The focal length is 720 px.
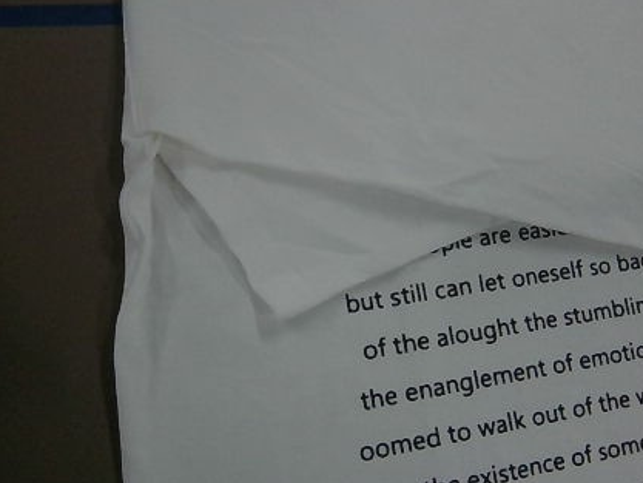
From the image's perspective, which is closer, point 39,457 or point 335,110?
point 39,457

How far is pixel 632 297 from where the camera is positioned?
37.2 cm

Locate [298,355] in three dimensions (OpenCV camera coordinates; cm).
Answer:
(-1.0, 5.1, 32.1)

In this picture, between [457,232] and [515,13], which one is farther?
[515,13]

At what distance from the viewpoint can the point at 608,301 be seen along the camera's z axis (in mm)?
367

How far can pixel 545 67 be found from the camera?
38.2 centimetres

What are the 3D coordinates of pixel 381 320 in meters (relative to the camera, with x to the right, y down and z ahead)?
(0.028, 0.037, 0.334)

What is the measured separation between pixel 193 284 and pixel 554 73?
0.219 meters

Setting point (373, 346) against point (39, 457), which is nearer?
point (39, 457)

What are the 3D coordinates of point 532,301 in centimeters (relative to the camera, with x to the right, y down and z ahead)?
(10.4, 3.0, 35.6)

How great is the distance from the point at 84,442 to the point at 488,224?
212mm

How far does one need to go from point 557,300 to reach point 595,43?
141 mm

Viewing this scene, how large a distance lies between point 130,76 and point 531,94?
201 mm

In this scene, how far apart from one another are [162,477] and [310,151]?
0.525 ft

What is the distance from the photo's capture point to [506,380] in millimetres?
346

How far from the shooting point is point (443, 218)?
13.83 inches

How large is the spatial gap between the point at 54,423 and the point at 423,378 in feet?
0.538

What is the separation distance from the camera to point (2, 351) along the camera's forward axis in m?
0.289

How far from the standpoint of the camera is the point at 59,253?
302 mm

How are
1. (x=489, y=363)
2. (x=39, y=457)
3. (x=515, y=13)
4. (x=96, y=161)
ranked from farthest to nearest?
1. (x=515, y=13)
2. (x=489, y=363)
3. (x=96, y=161)
4. (x=39, y=457)

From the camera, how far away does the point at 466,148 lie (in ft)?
1.184

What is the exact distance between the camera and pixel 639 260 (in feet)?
1.235

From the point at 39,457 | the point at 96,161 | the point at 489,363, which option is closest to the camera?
the point at 39,457
